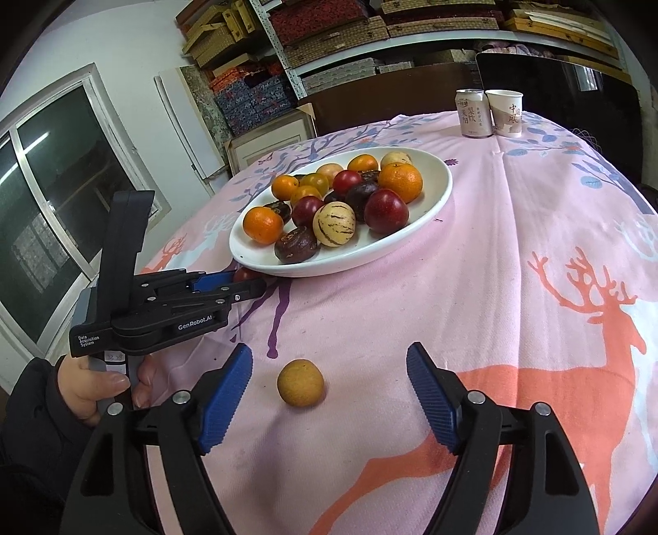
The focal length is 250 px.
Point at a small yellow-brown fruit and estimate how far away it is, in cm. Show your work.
Pixel: (300, 383)
Endpoints: (276, 383), (325, 383)
Span in pixels = 325 - 276 = 49 px
True span ≈ 2.7 cm
Distance = focal length * true span / span in pixels = 250 * 2.7 / 49 = 13.8 cm
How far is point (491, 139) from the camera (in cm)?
32.4
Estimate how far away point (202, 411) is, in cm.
6.7
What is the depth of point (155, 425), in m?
0.060
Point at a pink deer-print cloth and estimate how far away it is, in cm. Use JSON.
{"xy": [535, 246], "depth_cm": 15.2}
